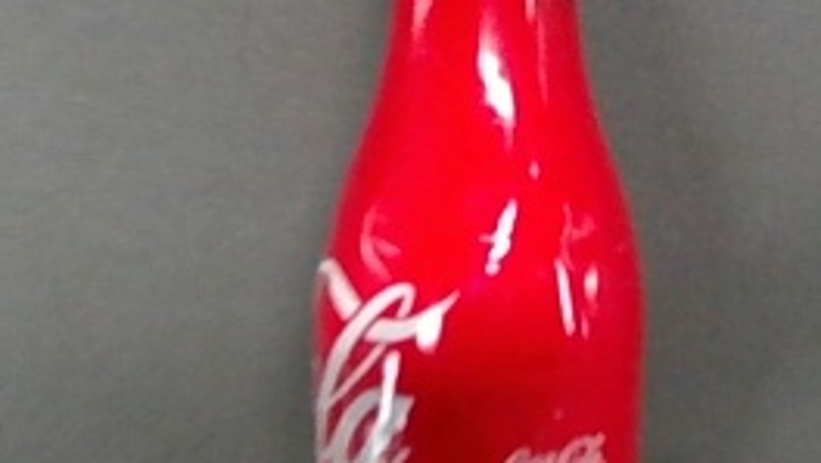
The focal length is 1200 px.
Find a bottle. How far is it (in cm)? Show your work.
Location: (480, 299)
Edges: (318, 315), (642, 315)
Span in the image = 642 − 318 = 324 px
True span ≈ 4.7 cm
Depth = focal length × true span ÷ span in the image = 1200 × 4.7 ÷ 324 = 17.4 cm
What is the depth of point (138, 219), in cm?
21.4
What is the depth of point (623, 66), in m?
0.212
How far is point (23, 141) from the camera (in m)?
0.214
